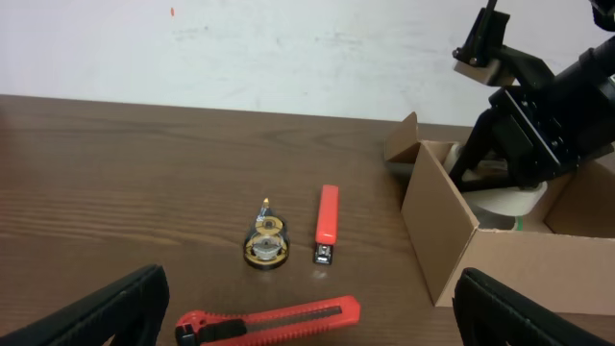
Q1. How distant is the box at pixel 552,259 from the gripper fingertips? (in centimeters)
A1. 23.8cm

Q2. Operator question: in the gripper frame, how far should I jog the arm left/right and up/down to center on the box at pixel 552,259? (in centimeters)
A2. 18.7cm to the right, 9.2cm down

